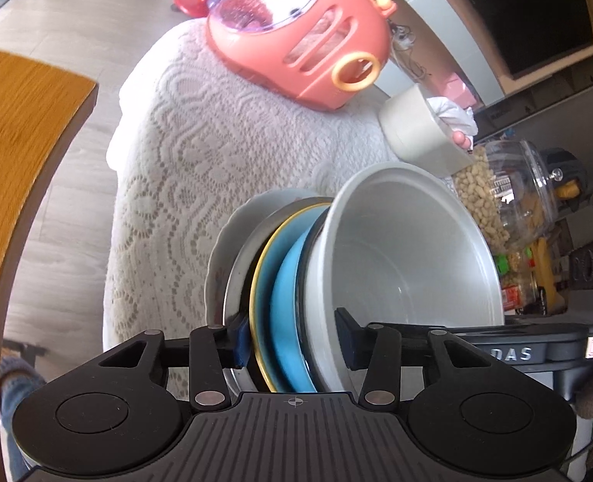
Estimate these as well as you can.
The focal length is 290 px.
**camera to the surface at <283, 62> distance pls
Answer in cm.**
26.0

**Could you estimate how far the big white bowl near <401, 253> is from the camera (cm)?**
18.3

**What depth does the camera see the pink toy near <304, 44> at (cm)?**
24.1

